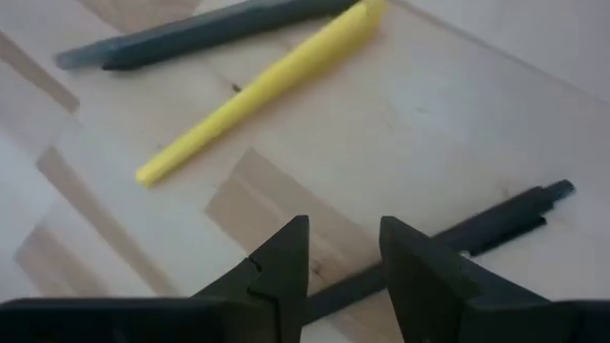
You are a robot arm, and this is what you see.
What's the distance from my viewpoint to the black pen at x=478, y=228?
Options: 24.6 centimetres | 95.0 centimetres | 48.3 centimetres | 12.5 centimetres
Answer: 12.5 centimetres
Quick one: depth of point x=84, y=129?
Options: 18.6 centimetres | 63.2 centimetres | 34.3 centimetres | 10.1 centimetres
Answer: 18.6 centimetres
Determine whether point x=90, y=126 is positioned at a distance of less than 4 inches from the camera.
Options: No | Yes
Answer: No
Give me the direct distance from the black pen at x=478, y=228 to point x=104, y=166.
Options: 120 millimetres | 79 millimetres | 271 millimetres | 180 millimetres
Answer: 180 millimetres
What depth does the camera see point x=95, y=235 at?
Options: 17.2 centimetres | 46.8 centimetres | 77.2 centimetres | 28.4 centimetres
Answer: 17.2 centimetres
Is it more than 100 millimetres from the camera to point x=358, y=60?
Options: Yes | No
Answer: Yes
